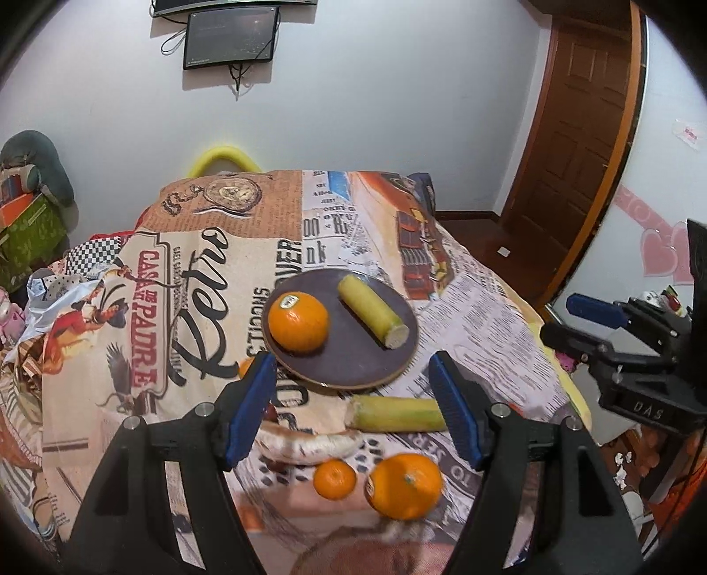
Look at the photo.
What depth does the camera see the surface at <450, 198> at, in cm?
186.6 cm.
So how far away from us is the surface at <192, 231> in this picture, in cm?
41.5 cm.
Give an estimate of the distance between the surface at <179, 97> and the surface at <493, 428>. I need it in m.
1.407 m.
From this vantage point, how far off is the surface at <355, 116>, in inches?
48.0 in.
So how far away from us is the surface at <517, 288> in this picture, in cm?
149.3 cm.
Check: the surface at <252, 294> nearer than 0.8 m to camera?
Yes.
